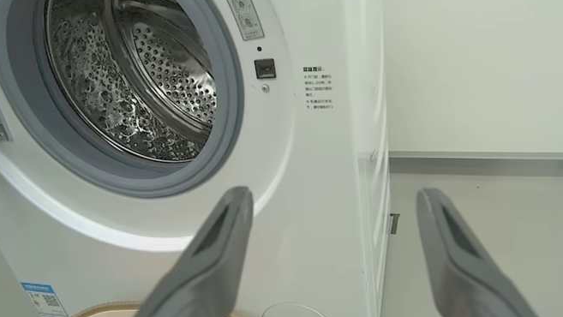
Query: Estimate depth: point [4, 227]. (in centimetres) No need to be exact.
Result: approx. 59 centimetres
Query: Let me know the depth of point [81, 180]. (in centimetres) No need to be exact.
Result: approx. 54 centimetres
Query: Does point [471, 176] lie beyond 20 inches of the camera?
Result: yes
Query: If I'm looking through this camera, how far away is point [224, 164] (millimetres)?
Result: approx. 475 millimetres
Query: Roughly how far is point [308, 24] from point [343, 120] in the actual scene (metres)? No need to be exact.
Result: approx. 0.09 metres
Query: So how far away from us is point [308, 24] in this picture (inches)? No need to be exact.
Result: approx. 14 inches
